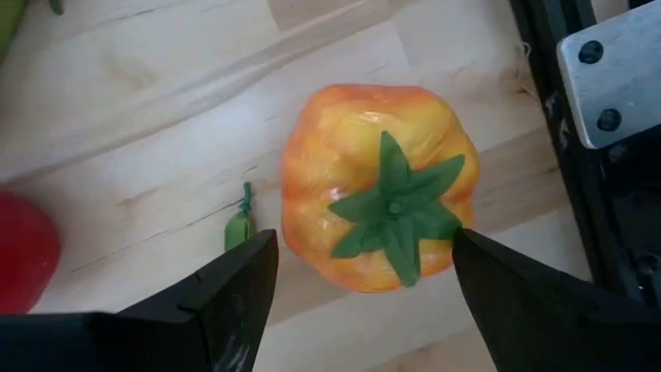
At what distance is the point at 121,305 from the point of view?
0.568ft

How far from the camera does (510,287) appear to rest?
7.6cm

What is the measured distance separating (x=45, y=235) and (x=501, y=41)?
0.225 metres

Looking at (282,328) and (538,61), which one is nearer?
(538,61)

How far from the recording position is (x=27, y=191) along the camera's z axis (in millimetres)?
163

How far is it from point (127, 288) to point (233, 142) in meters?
0.095

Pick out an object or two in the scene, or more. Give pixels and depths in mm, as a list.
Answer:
- orange pepper (377, 202): 105 mm
- tiny green chilli (239, 227): 162 mm
- rail (578, 165): 155 mm

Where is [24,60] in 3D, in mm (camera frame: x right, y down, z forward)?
(-144, -59, 154)

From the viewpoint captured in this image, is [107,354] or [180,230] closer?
[107,354]

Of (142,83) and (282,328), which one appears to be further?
(282,328)

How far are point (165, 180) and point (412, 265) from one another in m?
0.125

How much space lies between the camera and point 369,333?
0.588ft

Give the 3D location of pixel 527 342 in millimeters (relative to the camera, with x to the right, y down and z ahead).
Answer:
(41, 33, 72)

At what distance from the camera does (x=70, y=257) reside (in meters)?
0.169

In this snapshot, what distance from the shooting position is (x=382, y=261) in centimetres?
10.7

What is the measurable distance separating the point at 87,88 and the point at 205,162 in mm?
64

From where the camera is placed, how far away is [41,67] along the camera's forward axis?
0.508 ft

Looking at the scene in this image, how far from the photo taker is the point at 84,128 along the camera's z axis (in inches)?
6.28
